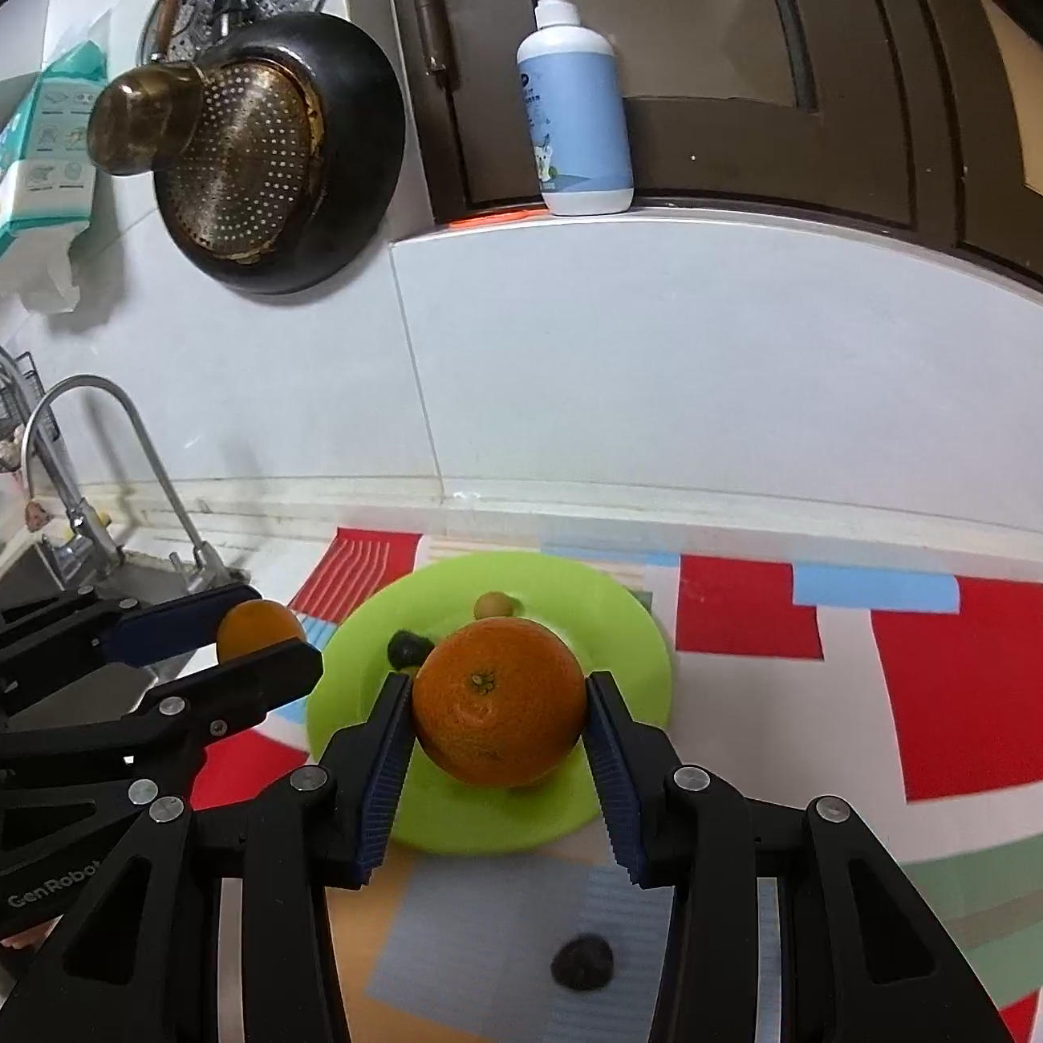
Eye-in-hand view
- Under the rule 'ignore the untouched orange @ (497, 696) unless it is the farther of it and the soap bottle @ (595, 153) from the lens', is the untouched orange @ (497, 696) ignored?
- yes
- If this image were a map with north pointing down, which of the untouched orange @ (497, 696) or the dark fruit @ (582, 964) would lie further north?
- the dark fruit
